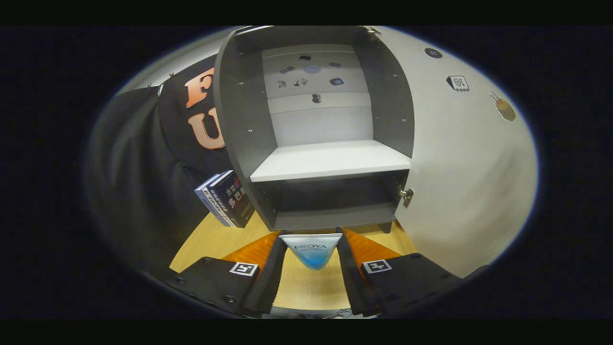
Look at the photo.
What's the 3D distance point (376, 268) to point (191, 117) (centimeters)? 115.6 centimeters.
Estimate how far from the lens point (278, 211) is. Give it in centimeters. 49.7 centimeters.
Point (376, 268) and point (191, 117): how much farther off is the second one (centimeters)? 65.0 centimeters.
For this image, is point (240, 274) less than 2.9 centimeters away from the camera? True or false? False.
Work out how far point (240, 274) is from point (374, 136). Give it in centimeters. 58.9 centimeters.
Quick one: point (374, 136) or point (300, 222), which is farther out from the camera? Point (374, 136).
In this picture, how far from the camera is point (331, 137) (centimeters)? 56.6 centimeters.
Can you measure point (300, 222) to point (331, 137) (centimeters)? 36.0 centimeters.
